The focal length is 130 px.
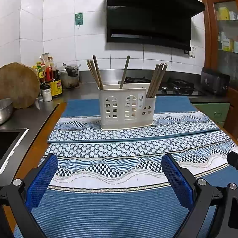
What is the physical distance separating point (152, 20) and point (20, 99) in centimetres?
127.2

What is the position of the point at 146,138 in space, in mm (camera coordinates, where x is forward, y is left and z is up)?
(406, -87, -63)

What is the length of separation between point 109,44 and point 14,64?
33.20 inches

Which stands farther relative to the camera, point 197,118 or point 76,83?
point 76,83

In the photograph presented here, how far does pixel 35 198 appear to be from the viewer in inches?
2.31

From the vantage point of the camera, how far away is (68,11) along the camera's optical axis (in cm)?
84.0

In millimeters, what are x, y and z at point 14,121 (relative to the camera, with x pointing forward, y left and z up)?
(517, 542, -16)

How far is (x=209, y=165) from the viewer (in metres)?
0.29

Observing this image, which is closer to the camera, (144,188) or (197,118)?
(144,188)

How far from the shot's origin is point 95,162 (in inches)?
12.54

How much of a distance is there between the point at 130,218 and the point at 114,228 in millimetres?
36

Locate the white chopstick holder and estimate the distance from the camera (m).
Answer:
(126,108), 0.414 m

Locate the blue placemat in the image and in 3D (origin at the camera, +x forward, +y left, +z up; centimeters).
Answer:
(108, 217), at (19.1, 1.6, -18.4)

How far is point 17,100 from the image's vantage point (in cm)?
63.1

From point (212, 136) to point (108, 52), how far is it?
42.91 inches

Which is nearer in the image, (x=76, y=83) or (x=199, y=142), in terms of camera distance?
(x=199, y=142)

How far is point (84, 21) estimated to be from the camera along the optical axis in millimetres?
920

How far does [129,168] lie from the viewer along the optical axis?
0.30 meters

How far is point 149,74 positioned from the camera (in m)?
1.25
